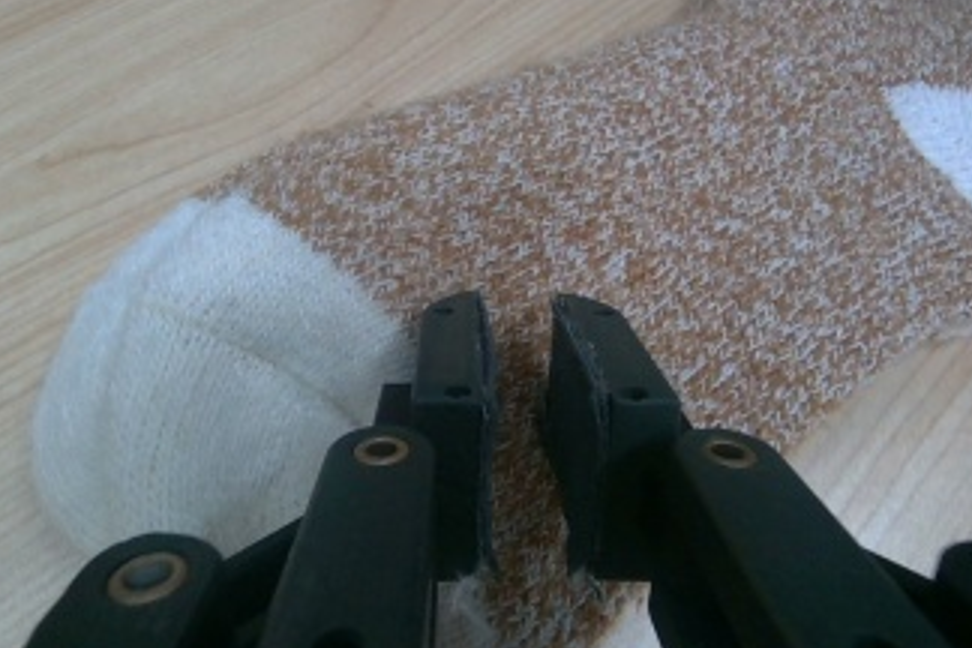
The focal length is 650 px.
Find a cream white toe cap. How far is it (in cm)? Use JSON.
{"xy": [202, 382], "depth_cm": 9.7}
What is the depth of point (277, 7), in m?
0.17
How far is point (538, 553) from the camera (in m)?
0.10
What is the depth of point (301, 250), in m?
0.11
